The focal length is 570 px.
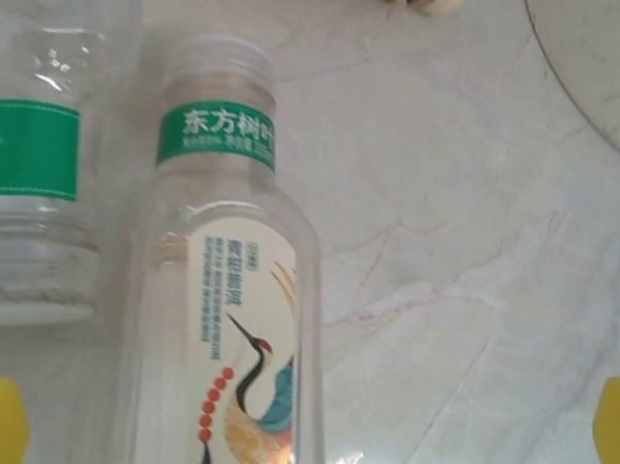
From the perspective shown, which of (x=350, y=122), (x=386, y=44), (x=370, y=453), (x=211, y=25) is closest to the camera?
(x=370, y=453)

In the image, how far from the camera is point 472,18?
34.0cm

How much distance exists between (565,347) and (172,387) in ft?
0.723

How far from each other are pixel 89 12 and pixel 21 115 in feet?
0.118

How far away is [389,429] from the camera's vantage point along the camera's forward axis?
0.227m

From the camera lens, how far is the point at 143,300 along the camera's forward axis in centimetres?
15.5

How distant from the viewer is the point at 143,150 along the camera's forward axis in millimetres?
213

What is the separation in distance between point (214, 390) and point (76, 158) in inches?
2.88

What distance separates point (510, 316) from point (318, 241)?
10.8 cm

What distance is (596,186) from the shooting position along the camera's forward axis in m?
0.346

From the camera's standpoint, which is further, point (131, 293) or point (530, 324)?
point (530, 324)

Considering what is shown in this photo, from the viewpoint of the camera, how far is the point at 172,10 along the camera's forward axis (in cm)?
23.8

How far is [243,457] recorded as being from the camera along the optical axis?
138 millimetres

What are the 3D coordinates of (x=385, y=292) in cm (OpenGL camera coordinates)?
(3.2, -2.5, -24.7)

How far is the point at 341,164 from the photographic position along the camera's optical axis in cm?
25.6

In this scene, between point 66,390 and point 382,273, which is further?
point 382,273

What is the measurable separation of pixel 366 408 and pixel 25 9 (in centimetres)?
17.9

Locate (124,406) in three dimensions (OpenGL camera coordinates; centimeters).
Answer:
(-5.9, -5.5, -18.3)

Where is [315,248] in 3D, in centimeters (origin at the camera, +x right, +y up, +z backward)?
(0.2, -0.7, -23.4)

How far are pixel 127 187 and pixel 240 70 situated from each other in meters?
0.061

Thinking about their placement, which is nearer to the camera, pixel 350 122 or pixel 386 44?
pixel 350 122

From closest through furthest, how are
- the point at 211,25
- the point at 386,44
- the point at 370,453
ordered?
the point at 370,453
the point at 211,25
the point at 386,44

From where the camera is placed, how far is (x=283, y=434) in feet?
0.474
